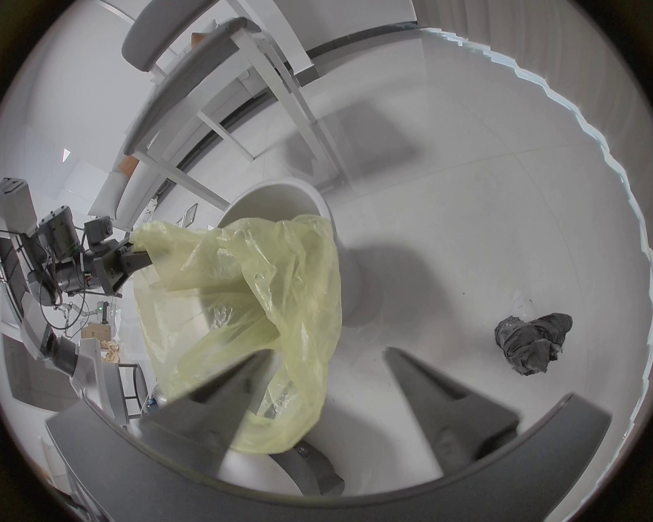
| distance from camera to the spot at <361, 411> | 30.0 centimetres. |
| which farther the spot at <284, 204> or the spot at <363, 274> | The spot at <363, 274>. |
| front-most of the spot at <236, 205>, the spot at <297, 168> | The spot at <236, 205>. |
